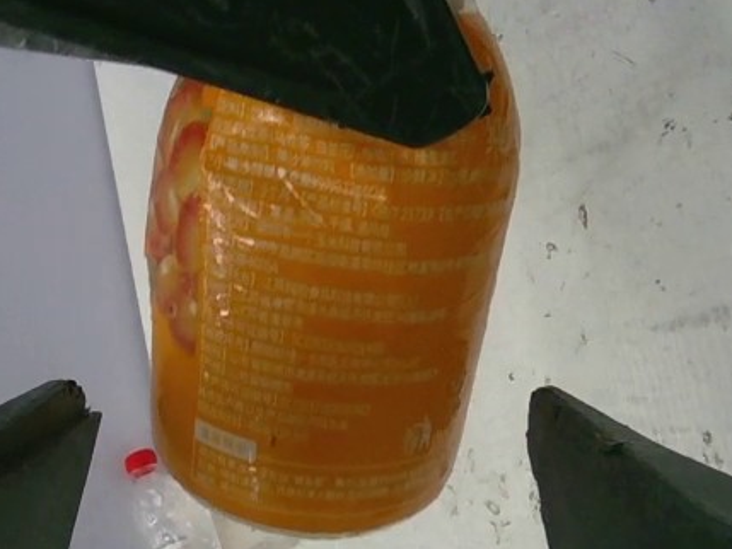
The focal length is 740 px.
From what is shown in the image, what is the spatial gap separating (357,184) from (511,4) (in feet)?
0.972

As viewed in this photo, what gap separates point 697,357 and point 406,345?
0.762 ft

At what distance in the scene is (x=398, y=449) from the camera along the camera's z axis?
12.4cm

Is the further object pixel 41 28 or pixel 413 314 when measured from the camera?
pixel 413 314

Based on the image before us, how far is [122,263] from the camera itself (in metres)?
0.776

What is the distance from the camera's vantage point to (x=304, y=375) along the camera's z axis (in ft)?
0.380

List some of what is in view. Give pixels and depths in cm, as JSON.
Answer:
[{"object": "bottle", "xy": [328, 290], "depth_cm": 11.2}]

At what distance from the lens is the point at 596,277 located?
1.126 feet

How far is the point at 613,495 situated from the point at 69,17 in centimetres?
9.5

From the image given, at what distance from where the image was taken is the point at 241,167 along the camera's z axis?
11.0 centimetres

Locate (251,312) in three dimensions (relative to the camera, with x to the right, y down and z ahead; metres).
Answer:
(-0.018, 0.006, 0.114)

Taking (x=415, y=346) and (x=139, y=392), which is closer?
(x=415, y=346)

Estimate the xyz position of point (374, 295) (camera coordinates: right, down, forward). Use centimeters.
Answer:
(0.1, 0.3, 11.3)

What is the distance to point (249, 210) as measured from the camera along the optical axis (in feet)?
0.363

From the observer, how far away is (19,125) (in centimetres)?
75.0

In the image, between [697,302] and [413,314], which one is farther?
[697,302]

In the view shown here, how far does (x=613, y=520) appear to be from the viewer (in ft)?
0.338
